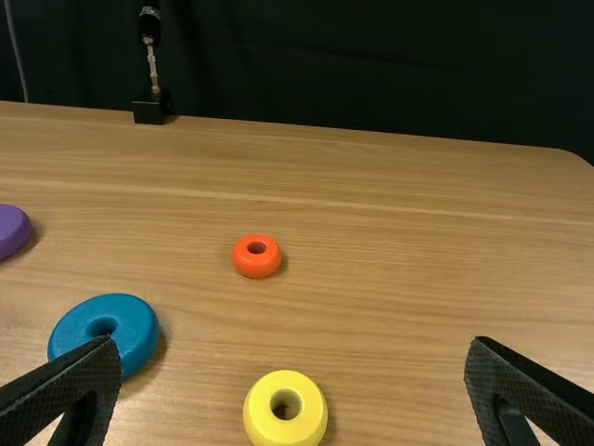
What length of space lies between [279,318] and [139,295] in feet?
0.38

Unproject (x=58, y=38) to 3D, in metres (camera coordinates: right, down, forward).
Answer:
(-0.429, -0.342, 0.655)

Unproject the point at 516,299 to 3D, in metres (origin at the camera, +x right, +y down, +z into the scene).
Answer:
(0.201, 0.067, 0.318)

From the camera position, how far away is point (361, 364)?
0.836ft

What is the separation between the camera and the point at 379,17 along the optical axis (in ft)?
1.97

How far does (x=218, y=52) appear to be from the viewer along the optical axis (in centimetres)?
65.9

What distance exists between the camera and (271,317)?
0.28m

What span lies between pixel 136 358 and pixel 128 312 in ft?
0.12

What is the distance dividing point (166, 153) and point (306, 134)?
22.1 cm

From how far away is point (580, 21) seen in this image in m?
0.58

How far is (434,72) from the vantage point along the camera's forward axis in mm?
639

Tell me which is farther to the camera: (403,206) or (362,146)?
(362,146)

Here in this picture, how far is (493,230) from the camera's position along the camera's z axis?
40.3 cm

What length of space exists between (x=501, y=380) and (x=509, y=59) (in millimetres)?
707

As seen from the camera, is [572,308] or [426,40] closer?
[572,308]

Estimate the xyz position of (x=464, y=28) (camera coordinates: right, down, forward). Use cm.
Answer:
(29.1, -32.9, 59.7)

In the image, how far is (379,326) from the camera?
0.28 m

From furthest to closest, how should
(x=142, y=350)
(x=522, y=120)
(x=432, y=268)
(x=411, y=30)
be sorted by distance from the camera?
(x=522, y=120) → (x=411, y=30) → (x=432, y=268) → (x=142, y=350)

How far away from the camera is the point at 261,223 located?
1.247ft

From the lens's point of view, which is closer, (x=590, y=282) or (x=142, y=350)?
(x=142, y=350)

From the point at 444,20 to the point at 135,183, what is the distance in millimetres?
553

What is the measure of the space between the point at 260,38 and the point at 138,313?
1.825 feet

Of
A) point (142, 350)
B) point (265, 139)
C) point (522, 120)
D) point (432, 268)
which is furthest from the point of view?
point (522, 120)
